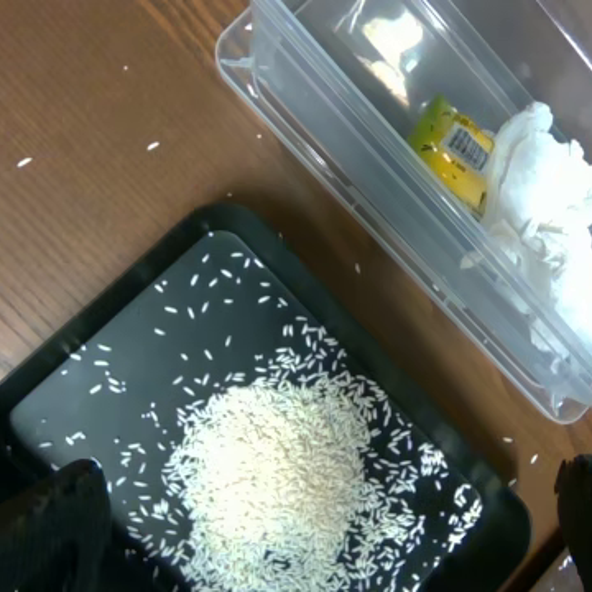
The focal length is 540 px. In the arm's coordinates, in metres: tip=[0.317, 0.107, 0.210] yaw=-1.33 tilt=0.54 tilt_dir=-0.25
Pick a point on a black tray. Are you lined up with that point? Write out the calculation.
Black tray: at (41, 405)
Where the gripper would land: (222, 361)
Error right in the image ≈ -0.094 m
Error up in the image ≈ -0.021 m
Image right, in the arm's axes = (cos(yaw), sin(yaw)) = (cos(-1.33), sin(-1.33)) = (0.238, -0.971)
Image up, in the arm's axes = (-sin(yaw), cos(yaw)) = (0.971, 0.238)
Move = error right · image right + error up · image up = -0.094 · (0.238, -0.971) + (-0.021) · (0.971, 0.238) = (-0.043, 0.086) m
Goal = tip + move = (0.317, 0.107) + (-0.043, 0.086) = (0.274, 0.193) m
Distance to move = √((-0.043)² + 0.086²) = 0.096 m
Lined up (within 0.02 m)? 0.096 ≥ 0.02, so no
